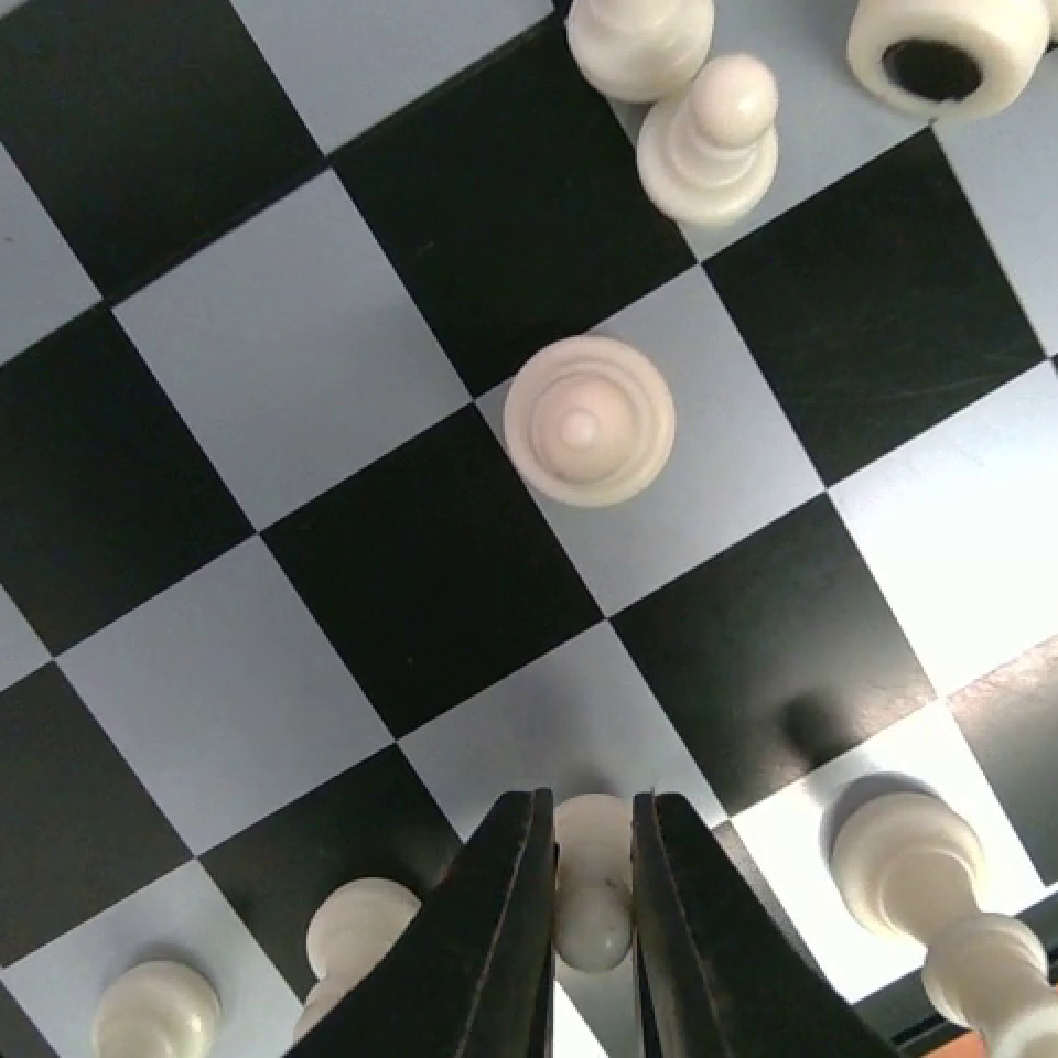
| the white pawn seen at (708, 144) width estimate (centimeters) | 1.6 |
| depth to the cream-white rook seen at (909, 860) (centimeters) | 10.2 |
